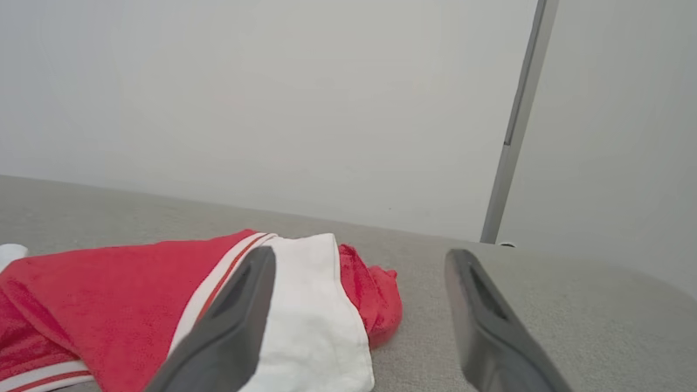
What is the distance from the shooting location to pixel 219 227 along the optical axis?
470 millimetres

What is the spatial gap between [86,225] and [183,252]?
20.7 cm

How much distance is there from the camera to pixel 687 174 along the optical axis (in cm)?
73.5

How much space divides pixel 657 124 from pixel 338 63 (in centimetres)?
55.1

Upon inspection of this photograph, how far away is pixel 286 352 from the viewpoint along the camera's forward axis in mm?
270

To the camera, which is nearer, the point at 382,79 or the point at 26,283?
the point at 26,283

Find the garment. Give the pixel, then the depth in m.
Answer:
(104, 308), 0.262 m

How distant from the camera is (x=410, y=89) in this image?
27.80 inches

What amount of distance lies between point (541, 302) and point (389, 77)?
1.406ft

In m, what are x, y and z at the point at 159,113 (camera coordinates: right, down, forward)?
(-0.338, -0.145, 0.765)

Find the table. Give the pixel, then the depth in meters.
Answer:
[626, 360], 0.352 meters

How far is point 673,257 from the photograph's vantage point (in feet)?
2.624

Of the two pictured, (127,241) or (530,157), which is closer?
(127,241)

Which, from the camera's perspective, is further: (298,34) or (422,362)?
(298,34)

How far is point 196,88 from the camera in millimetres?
741

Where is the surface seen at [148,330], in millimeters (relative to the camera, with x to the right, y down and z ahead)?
(-122, 82, 262)

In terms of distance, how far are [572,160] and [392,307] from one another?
0.583 metres

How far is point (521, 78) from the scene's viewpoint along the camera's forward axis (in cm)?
68.5

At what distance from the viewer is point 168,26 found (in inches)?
27.68
